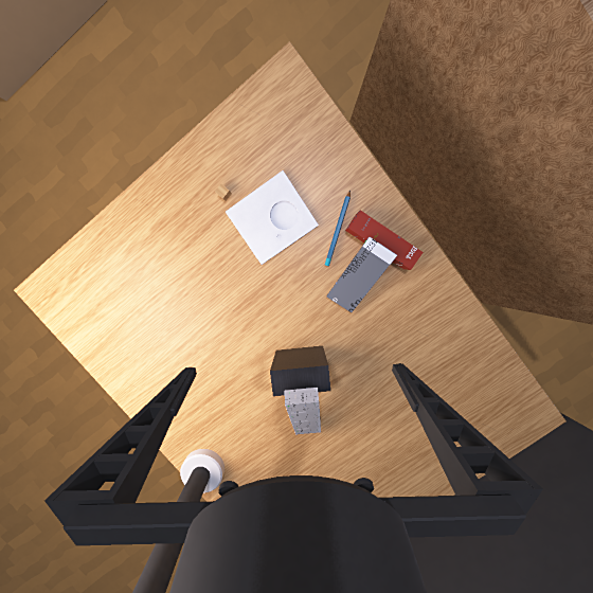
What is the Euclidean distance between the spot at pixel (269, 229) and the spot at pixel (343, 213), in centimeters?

14.4

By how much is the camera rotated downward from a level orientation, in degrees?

83

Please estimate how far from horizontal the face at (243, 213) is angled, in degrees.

0

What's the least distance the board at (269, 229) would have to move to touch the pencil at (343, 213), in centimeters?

3.3

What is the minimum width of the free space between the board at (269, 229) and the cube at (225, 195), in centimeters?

1.8

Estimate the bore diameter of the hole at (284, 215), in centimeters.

5.4

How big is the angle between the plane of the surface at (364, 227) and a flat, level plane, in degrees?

0

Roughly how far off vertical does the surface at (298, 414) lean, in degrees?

48

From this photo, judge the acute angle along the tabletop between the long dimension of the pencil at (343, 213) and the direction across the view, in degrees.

73

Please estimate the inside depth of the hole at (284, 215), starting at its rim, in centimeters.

0.7

